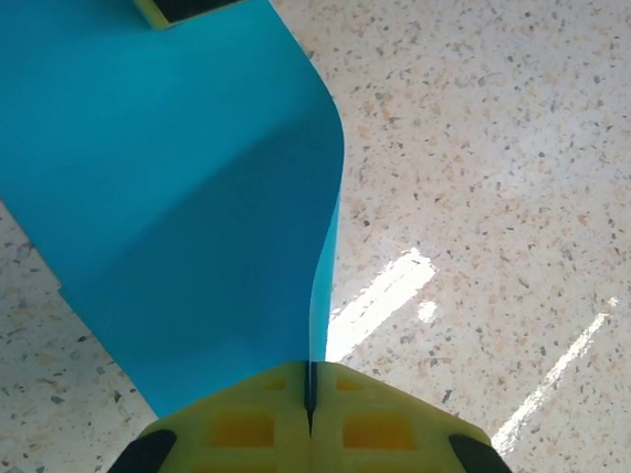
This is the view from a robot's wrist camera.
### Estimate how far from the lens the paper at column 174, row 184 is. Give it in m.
0.126

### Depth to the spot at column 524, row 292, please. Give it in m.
0.174

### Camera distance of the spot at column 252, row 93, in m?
0.134

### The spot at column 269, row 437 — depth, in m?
0.070

